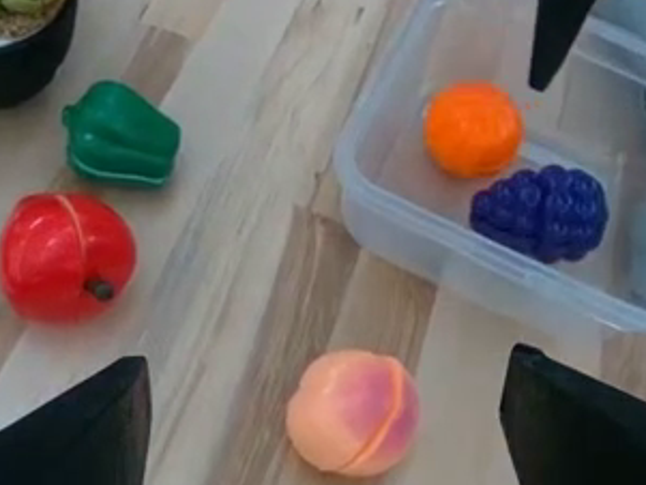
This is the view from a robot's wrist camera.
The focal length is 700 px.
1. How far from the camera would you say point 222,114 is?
Point 222,114 sits about 388mm away.
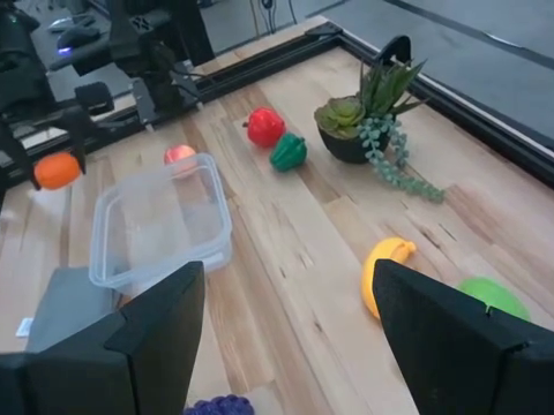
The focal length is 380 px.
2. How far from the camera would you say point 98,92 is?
Point 98,92 sits about 451mm away.
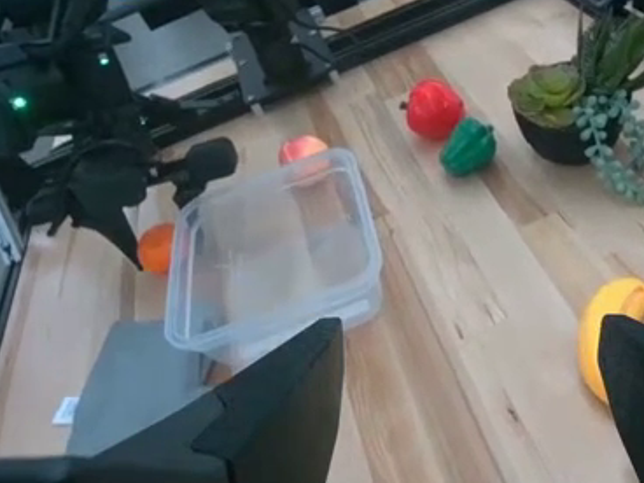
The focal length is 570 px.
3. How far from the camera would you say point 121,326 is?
Point 121,326 sits about 556mm away.
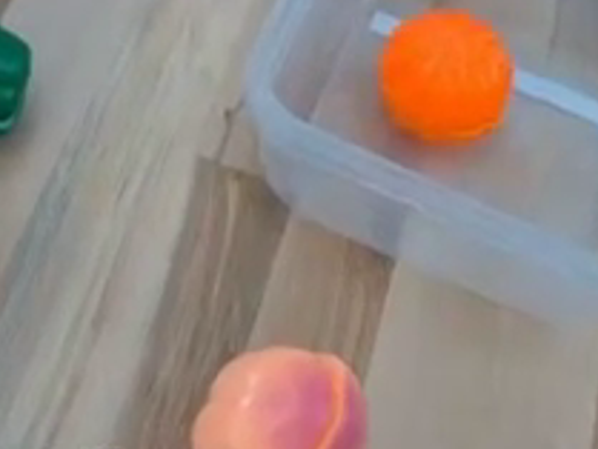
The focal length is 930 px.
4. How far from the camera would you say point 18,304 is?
Point 18,304 sits about 311mm away.
